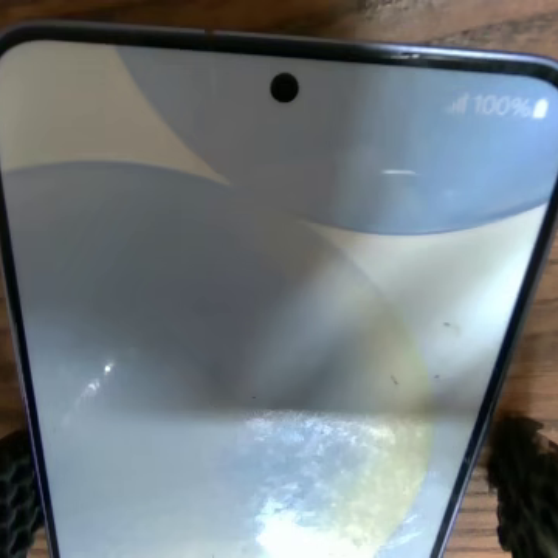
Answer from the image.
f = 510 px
Q1. Am I, at my fingertips, closer than 10 centimeters to the phone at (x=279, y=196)?
A1. yes

